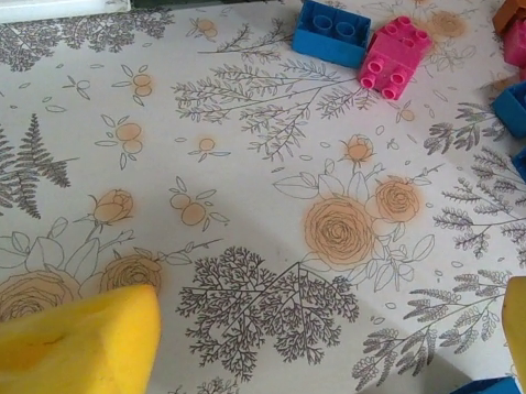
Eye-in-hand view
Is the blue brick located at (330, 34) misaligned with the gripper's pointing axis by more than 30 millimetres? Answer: no
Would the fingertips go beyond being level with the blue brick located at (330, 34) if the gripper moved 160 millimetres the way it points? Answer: no
